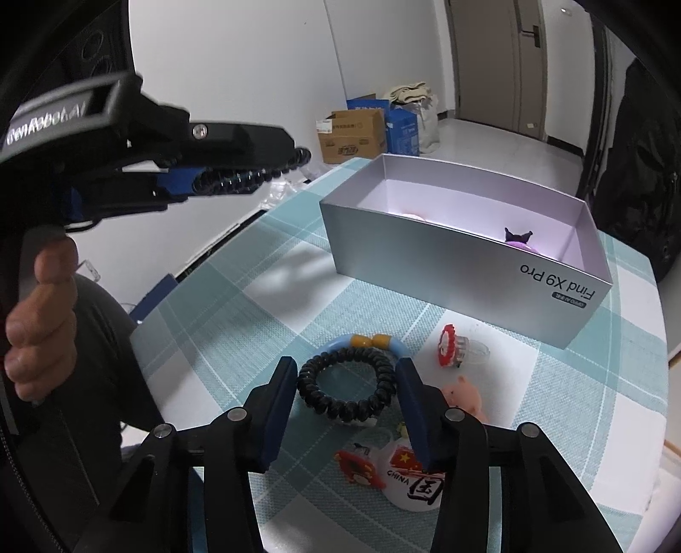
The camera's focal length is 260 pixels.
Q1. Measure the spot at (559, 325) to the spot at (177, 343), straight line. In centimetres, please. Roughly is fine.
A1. 27cm

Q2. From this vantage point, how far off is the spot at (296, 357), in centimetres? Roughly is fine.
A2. 16cm

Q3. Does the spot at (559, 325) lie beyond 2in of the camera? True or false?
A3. true

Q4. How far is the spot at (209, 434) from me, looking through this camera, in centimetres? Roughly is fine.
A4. 6cm

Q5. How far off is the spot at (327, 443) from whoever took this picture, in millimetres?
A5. 122mm

